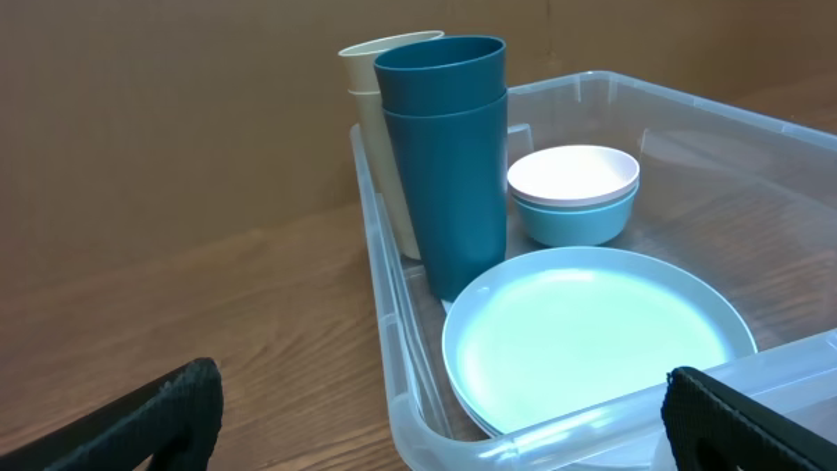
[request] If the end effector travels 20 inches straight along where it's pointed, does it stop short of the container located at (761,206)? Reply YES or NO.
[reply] NO.
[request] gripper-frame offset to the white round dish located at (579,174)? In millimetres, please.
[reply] right: 121; down: 70; forward: 321
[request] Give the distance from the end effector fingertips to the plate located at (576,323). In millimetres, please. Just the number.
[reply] 250
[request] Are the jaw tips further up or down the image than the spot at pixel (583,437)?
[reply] Up.
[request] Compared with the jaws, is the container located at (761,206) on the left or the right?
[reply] right
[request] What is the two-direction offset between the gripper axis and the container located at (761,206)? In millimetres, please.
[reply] right: 223; down: 57
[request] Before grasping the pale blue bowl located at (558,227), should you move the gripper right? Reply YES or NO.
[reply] YES.
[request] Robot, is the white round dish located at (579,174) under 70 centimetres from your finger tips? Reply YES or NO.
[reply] YES.
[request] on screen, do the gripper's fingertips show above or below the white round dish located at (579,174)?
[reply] Below.
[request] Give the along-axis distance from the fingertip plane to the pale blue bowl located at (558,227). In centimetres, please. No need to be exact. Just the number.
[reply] 28
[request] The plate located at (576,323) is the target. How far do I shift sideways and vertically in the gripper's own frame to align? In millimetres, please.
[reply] right: 93; down: 135
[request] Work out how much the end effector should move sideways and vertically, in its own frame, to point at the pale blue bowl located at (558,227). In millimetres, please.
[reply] right: 96; down: 104
